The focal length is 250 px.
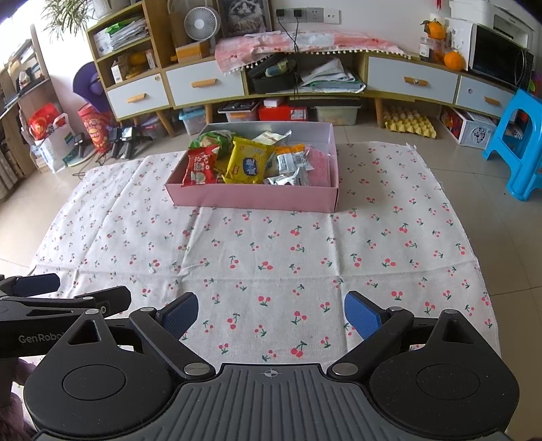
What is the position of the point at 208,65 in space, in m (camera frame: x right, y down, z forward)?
(-0.280, -0.743, 0.914)

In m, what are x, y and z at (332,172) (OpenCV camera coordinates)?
(0.090, -0.091, 0.364)

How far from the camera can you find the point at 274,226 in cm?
34.1

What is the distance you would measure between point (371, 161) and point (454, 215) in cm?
17.9

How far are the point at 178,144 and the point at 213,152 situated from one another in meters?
0.988

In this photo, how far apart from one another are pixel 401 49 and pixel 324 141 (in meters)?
0.892

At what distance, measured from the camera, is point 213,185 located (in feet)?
1.107

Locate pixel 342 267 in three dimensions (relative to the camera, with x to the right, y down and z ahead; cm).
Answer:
(8.3, 4.0, 28.8)

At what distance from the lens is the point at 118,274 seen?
308 mm

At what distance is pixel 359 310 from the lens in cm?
11.3

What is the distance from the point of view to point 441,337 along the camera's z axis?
0.062m

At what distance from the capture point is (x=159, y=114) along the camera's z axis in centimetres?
113.3

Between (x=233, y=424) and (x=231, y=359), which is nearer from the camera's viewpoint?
(x=233, y=424)

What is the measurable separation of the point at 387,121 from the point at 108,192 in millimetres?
1215

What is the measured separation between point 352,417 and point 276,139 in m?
0.427

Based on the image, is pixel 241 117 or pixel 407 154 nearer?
pixel 407 154

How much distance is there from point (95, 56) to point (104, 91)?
23.6 centimetres

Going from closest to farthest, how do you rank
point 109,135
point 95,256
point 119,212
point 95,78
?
point 95,256 → point 119,212 → point 95,78 → point 109,135

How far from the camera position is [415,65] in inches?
31.15

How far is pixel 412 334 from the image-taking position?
7.5 centimetres

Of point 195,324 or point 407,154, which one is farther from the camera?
point 407,154

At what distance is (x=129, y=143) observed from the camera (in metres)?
1.156

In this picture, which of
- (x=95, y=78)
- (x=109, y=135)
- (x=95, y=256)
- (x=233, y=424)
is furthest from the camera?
(x=109, y=135)
